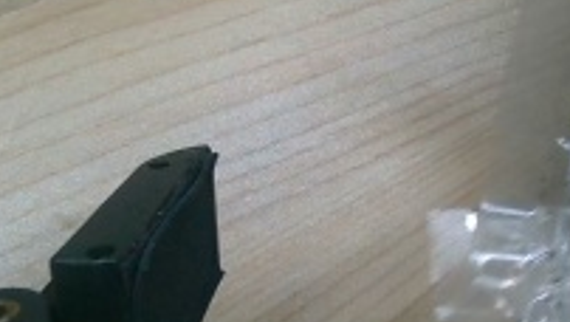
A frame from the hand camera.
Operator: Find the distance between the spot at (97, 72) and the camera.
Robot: Close to 14.4 centimetres.
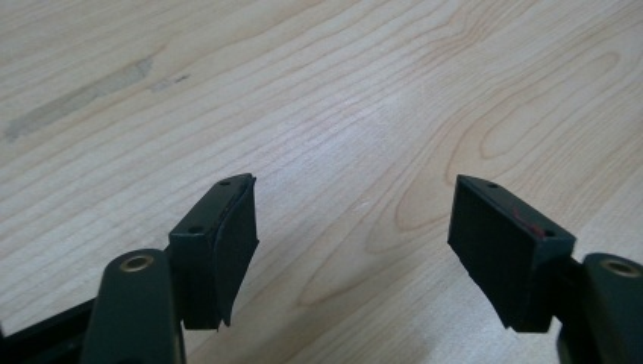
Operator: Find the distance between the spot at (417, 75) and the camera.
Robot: Close to 15.5 centimetres.
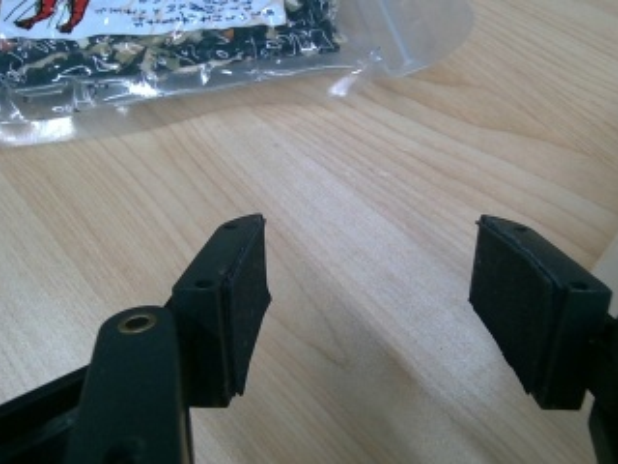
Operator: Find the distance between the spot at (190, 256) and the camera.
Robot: Close to 14.9 centimetres.
